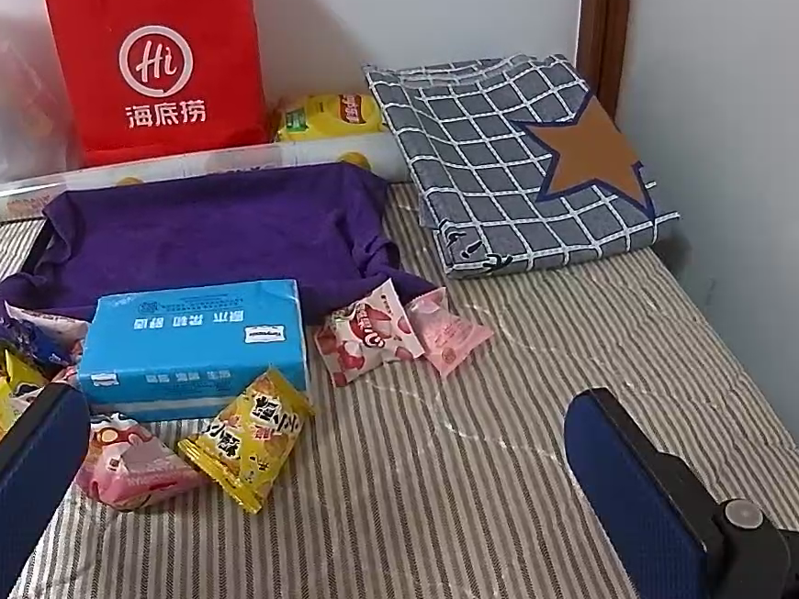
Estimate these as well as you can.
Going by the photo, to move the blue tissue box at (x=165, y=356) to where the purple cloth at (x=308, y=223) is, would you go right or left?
right
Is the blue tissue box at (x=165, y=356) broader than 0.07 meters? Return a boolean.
true
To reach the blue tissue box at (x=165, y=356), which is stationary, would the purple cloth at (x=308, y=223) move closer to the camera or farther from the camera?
closer
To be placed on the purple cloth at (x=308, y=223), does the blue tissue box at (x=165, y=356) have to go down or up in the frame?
up
